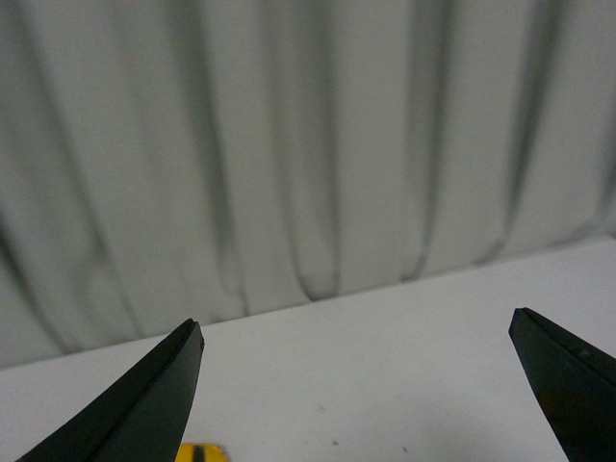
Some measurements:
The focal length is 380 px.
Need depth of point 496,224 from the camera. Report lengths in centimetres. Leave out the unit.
53.8
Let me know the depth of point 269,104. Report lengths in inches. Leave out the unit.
14.8
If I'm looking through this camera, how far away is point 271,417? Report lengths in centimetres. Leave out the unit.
38.3
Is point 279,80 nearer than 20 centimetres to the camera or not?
No.
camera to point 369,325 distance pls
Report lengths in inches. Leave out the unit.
19.2
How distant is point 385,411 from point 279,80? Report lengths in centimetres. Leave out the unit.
34.4
